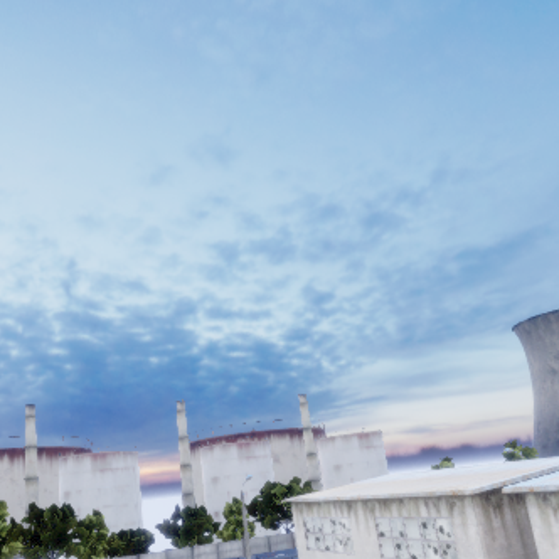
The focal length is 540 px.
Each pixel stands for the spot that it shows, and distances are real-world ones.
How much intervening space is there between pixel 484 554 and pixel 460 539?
121cm

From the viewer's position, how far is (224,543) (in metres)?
55.2

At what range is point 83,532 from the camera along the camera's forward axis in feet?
171

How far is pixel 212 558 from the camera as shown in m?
54.0

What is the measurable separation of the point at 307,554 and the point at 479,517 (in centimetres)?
1525

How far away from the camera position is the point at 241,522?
60.8 metres

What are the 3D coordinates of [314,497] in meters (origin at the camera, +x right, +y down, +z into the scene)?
(2.06, 14.05, 32.31)

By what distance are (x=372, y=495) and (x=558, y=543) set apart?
9921 millimetres

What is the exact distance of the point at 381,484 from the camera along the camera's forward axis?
106 feet

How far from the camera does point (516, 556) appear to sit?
853 inches

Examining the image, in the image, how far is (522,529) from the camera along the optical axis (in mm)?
22365

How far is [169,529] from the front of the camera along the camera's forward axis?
186ft

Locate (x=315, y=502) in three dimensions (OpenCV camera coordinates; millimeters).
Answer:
(2173, 14426, 32419)

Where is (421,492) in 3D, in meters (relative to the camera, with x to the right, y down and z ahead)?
(6.31, 9.93, 23.80)

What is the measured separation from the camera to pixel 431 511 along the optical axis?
23.7 metres

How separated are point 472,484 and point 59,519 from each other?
151ft
